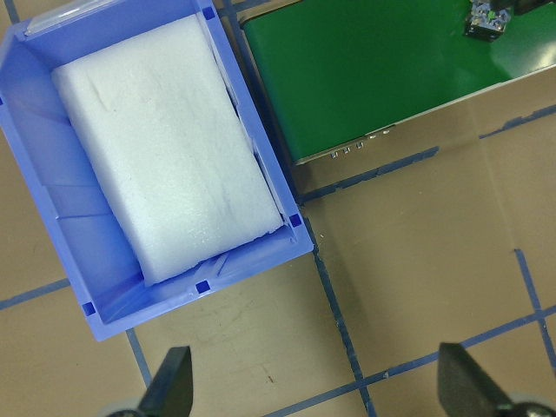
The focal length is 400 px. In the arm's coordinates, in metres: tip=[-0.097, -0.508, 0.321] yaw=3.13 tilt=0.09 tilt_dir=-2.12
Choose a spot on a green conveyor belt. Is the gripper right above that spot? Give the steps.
Green conveyor belt: pixel (350, 67)
Where the gripper would land: (278, 250)
Error right in the image ~ 0.073 m
Error up in the image ~ 0.195 m
Image right, in the arm's axes = (cos(yaw), sin(yaw)) = (cos(3.13), sin(3.13)) = (-1.000, 0.012)
Image up, in the arm's axes = (-sin(yaw), cos(yaw)) = (-0.012, -1.000)
Move = error right * image right + error up * image up = 0.073 * (-1.000, 0.012) + 0.195 * (-0.012, -1.000) = (-0.075, -0.194) m
Target = tip + move = (-0.097, -0.508) + (-0.075, -0.194) = (-0.172, -0.702) m
Length of the move = sqrt((-0.075)**2 + (-0.194)**2) = 0.208 m
Lined up (within 0.02 m)? 0.208 >= 0.02, so no
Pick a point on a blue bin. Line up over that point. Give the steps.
Blue bin: pixel (99, 261)
Where the gripper would land: (278, 250)
Error right in the image ~ -0.171 m
Error up in the image ~ 0.006 m, ignoring height (the point only appears below the landing spot because of the viewpoint)
Image right, in the arm's axes = (cos(yaw), sin(yaw)) = (cos(3.13), sin(3.13)) = (-1.000, 0.012)
Image up, in the arm's axes = (-sin(yaw), cos(yaw)) = (-0.012, -1.000)
Move = error right * image right + error up * image up = -0.171 * (-1.000, 0.012) + 0.006 * (-0.012, -1.000) = (0.171, -0.008) m
Target = tip + move = (-0.097, -0.508) + (0.171, -0.008) = (0.074, -0.516) m
Length of the move = sqrt(0.171**2 + (-0.008)**2) = 0.171 m
Already lined up (within 0.02 m)? 0.171 >= 0.02, so no
